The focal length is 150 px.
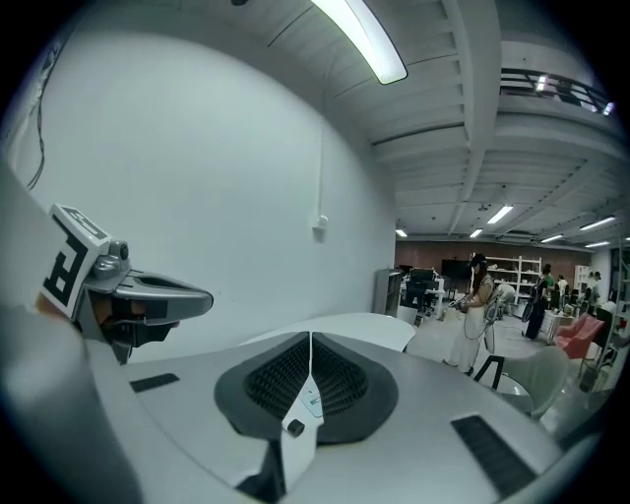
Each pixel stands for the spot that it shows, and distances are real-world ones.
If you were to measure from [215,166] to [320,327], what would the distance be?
35.06 inches

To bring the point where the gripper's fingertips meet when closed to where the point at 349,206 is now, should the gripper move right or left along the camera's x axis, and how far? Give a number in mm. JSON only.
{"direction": "right", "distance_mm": 313}

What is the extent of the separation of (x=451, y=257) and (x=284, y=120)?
5.800m

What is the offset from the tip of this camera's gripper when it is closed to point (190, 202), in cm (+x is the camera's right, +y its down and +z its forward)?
(-41.4, -24.7, 30.7)

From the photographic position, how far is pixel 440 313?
3299 mm

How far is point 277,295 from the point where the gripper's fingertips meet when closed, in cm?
63.4

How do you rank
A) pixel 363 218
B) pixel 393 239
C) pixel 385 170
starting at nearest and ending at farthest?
pixel 363 218 → pixel 385 170 → pixel 393 239

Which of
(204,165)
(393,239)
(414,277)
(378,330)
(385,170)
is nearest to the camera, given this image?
(204,165)

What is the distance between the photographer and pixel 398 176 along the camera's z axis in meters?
2.158

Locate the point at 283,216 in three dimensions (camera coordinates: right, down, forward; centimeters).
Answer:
(-14.2, -20.5, 70.3)

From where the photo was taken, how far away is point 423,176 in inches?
77.79

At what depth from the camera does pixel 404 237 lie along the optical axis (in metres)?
4.719

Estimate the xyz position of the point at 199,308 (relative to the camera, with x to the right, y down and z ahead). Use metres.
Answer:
(-0.123, 0.055, 0.136)

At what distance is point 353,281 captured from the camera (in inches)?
49.37

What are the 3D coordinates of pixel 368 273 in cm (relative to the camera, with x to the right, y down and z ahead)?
(58.6, 15.6, 148.2)

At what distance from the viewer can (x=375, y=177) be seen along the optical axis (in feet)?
5.183

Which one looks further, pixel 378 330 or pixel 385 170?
pixel 385 170

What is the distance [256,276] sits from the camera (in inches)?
24.47

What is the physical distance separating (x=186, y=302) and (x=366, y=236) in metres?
1.463

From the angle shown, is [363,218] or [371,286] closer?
[363,218]

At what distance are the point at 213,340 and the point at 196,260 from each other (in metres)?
0.318

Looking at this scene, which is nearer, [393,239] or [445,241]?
[393,239]

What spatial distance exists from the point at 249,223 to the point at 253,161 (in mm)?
283

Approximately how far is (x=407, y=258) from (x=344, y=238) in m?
4.728

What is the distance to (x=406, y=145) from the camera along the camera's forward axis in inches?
51.60

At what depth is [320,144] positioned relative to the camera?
863 mm

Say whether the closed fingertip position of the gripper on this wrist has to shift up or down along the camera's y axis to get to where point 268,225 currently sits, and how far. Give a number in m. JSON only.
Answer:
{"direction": "up", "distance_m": 0.199}
